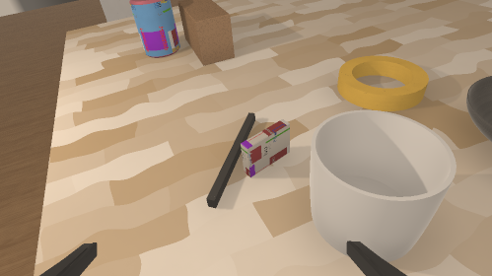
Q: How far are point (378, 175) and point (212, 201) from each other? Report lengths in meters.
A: 0.160
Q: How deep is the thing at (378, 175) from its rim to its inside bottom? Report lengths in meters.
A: 0.076
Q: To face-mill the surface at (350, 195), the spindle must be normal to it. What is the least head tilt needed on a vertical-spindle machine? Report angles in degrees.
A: 89
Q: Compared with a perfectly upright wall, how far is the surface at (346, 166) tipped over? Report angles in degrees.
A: 4
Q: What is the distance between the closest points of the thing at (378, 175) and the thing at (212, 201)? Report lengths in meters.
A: 0.086
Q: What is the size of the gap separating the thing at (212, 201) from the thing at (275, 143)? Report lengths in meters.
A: 0.013
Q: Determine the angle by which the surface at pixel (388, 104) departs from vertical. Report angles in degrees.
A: 0
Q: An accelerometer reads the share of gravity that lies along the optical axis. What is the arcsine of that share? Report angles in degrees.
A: 41
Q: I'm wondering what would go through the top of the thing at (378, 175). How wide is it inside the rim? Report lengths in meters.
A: 0.089
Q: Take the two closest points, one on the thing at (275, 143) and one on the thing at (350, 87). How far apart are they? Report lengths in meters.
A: 0.128
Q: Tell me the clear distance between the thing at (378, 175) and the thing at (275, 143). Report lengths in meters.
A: 0.053
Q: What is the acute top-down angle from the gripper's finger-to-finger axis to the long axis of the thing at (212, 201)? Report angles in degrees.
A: 69
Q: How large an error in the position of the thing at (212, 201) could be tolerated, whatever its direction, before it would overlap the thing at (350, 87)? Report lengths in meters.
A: 0.129
